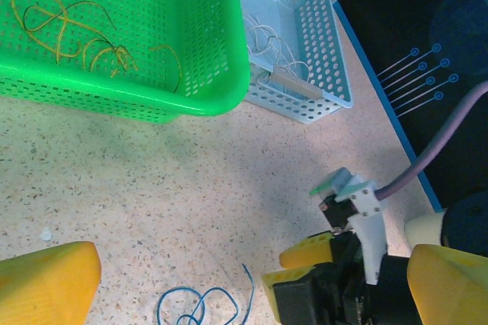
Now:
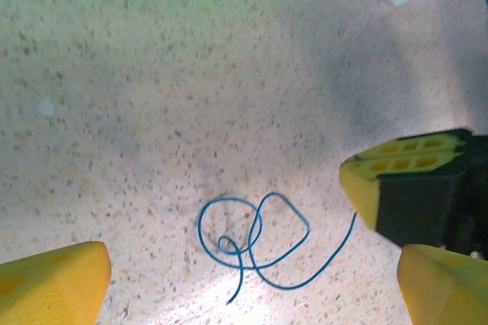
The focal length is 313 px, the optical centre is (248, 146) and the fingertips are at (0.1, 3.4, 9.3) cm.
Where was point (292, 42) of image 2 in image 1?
[226, 164]
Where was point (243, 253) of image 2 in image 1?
out of view
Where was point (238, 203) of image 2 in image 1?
[187, 292]
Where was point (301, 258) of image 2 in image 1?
out of view
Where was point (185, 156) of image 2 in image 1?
[145, 259]
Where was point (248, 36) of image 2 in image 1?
[191, 164]
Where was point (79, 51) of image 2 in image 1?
[70, 192]
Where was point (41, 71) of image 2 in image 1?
[44, 209]
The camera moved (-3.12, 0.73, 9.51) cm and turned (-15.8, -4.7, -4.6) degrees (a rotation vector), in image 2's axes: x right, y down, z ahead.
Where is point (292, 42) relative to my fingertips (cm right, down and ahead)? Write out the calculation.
Same point in image 1: (226, 164)
Lens distortion: small
With the camera's turn undone = (226, 164) rotated by (15.8, 4.7, 4.6) degrees = (254, 76)
Shift in x = 254 - 292 = -38 px
Pixels from centre = 254 - 248 = 6 px
Depth = (focal length × move right - pixels from centre × move ahead) / shift = (313 × (-3.12) - 6 × 9.51) / (-38) = (-976.56 - 57.06) / (-38) = -1033.62 / (-38) = 27.2 cm
Right of the camera = (x - centre x) × depth / focal length = (292 - 248) × 27.2 / 313 = 3.8 cm
Down from the camera = (y - centre y) × depth / focal length = (42 - 146) × 27.2 / 313 = -9.0 cm
From the fingertips = (right, down, depth) - fingertips = (3.8, -9.0, 27.2) - (0.1, 3.4, 9.3) = (3.7, -12.4, 17.9) cm
Between the fingers? no
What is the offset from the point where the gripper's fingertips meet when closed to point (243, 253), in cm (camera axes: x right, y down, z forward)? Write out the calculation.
Same point in image 1: out of view, so can't triangulate
Depth ≈ 21.3 cm
Right of the camera = (x - centre x) × depth / focal length = (243 - 248) × 21.3 / 313 = -0.3 cm
Down from the camera = (y - centre y) × depth / focal length = (253 - 146) × 21.3 / 313 = 7.3 cm
From the fingertips = (right, down, depth) - fingertips = (-0.3, 7.3, 21.3) - (0.1, 3.4, 9.3) = (-0.4, 3.9, 12.0) cm
Between the fingers? no
